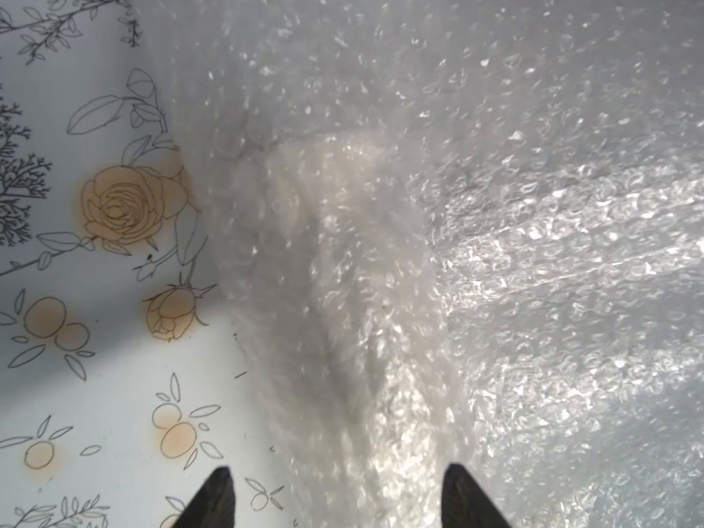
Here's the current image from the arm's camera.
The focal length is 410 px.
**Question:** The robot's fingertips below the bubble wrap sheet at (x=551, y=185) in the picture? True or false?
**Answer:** True.

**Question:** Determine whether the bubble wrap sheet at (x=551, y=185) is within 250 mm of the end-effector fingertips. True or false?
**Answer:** True.

